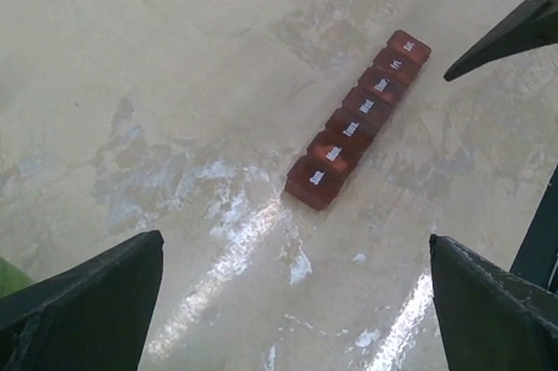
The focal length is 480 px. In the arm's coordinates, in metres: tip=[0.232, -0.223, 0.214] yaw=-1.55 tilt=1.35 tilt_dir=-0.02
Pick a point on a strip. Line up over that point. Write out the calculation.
Strip: at (361, 117)
Spot straight below the gripper: (258, 345)
Offset right in the image ≈ 0.074 m
Offset up in the image ≈ 0.179 m
Image right, in the arm's axes = (cos(yaw), sin(yaw)) = (cos(-1.55), sin(-1.55)) = (0.021, -1.000)
Image up, in the arm's axes = (-sin(yaw), cos(yaw)) = (1.000, 0.021)
Move = offset right * image right + offset up * image up = 0.074 * (0.021, -1.000) + 0.179 * (1.000, 0.021) = (0.181, -0.070) m
Goal = tip + move = (0.232, -0.223) + (0.181, -0.070) = (0.413, -0.293) m
Length of the move = sqrt(0.181^2 + (-0.070)^2) = 0.194 m
Lined up already (within 0.02 m)? 0.194 >= 0.02, so no
